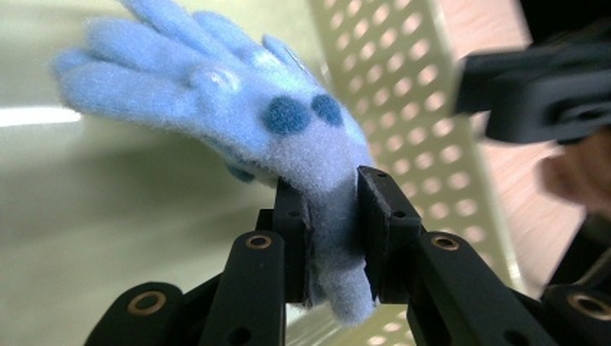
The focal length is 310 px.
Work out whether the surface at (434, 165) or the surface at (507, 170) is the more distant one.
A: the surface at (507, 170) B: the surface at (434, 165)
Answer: A
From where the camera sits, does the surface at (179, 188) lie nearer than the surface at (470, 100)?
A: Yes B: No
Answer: B
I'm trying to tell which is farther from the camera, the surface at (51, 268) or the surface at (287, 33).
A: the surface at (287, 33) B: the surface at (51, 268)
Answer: A
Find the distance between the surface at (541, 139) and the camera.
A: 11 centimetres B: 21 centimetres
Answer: A
